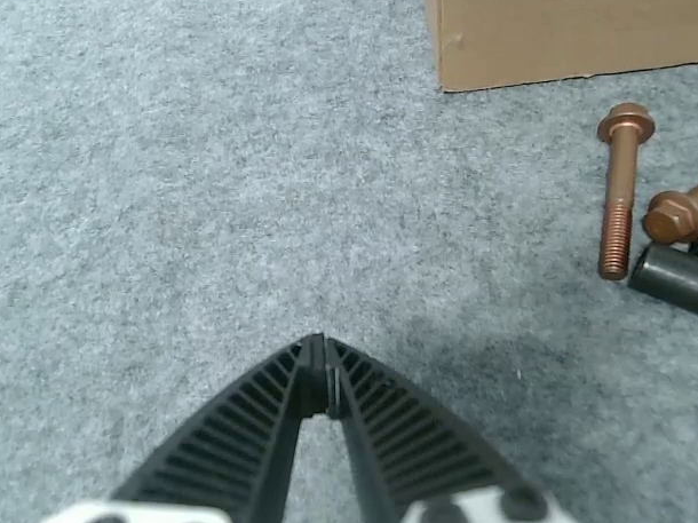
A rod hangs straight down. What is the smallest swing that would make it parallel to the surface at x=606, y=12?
1°

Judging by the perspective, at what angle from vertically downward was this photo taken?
31°

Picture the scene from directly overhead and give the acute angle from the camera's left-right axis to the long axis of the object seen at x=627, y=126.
68°

